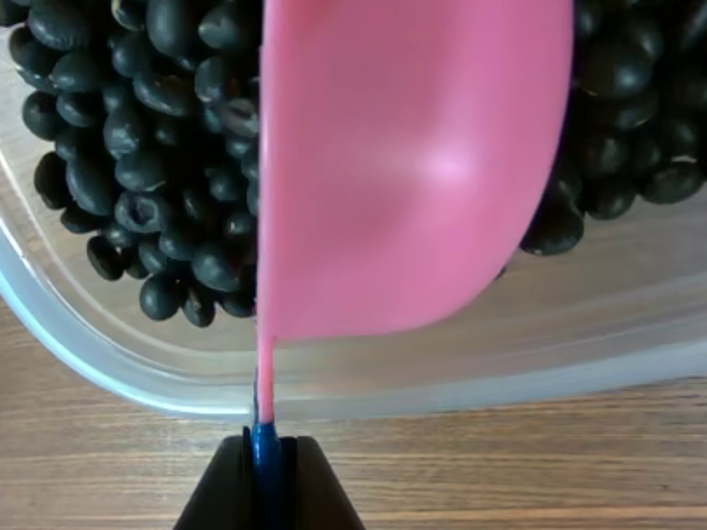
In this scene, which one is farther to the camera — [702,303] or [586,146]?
[702,303]

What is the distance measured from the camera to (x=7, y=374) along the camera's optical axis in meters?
0.216

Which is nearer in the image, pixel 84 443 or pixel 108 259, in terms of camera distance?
pixel 108 259

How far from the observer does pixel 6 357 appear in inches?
8.35

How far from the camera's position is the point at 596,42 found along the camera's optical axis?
0.088m

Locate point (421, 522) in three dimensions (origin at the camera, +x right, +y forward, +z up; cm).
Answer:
(2.3, 20.4, -9.0)

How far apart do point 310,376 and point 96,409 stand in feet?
0.312

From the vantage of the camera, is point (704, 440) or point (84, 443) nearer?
point (704, 440)

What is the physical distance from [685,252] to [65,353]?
14.5 centimetres

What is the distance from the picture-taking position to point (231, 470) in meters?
0.077

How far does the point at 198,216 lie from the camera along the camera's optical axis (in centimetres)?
10.1

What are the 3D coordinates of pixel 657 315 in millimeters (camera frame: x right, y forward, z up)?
(77, 157, -13)

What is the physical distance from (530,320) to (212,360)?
0.102 meters

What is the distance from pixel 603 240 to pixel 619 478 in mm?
78

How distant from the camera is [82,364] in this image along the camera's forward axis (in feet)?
0.337

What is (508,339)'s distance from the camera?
168 millimetres

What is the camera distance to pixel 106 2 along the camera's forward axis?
8.9 centimetres

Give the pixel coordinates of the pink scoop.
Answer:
(417, 139)

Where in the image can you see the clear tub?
(82, 303)
